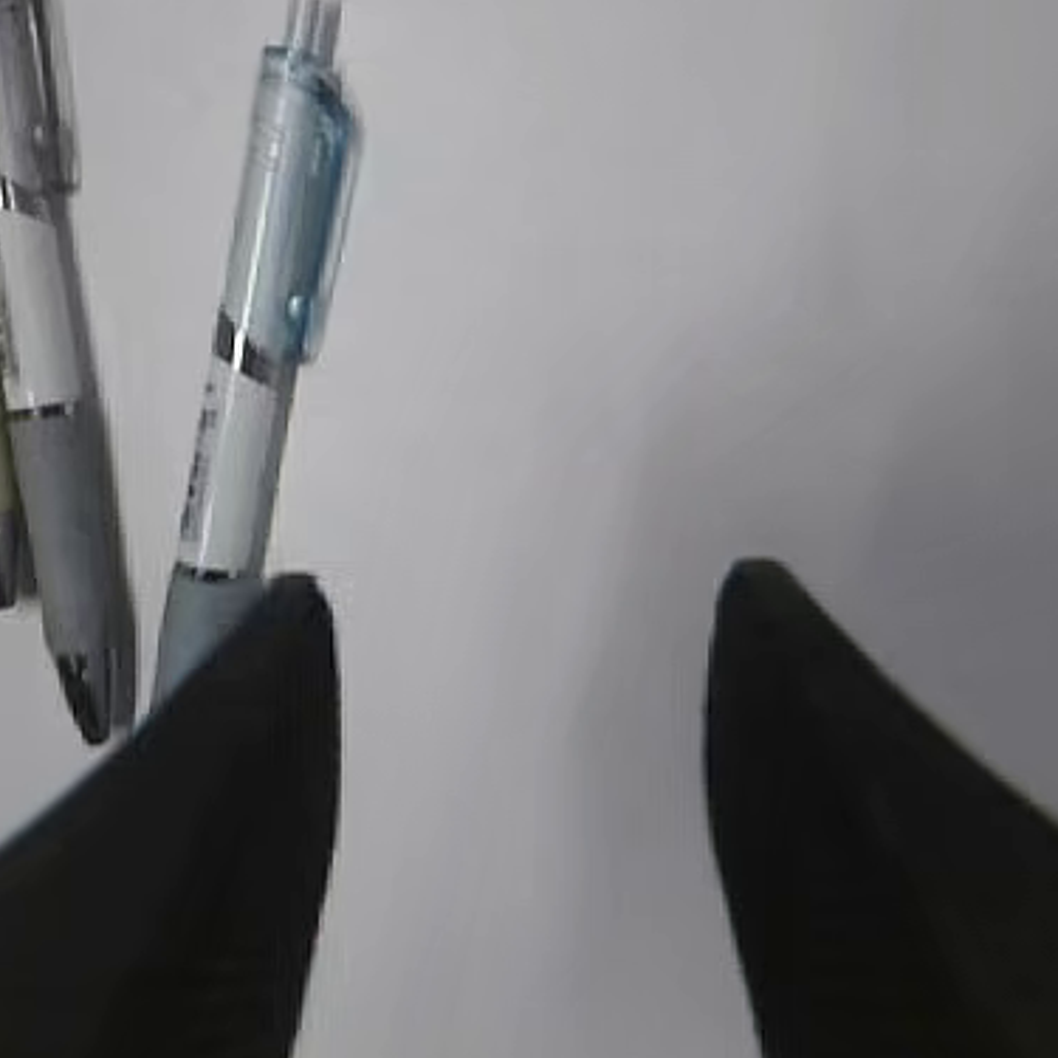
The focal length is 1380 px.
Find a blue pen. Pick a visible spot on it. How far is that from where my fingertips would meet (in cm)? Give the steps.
Where the fingertips would meet: at (526, 681), depth ≈ 12.1 cm
Blue pen: at (277, 303), depth ≈ 21.3 cm
Ahead = object depth - fingertip depth = 21.3 - 12.1 = 9.2 cm
Right of the fingertips ≈ -3.9 cm
Down from the fingertips ≈ -3.9 cm
Distance = √(ahead² + right² + down²) = √(9.2² + (-3.9)² + (-3.9)²) = 10.7 cm
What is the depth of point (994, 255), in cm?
21.0
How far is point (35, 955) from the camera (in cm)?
6.6
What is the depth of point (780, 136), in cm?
21.2
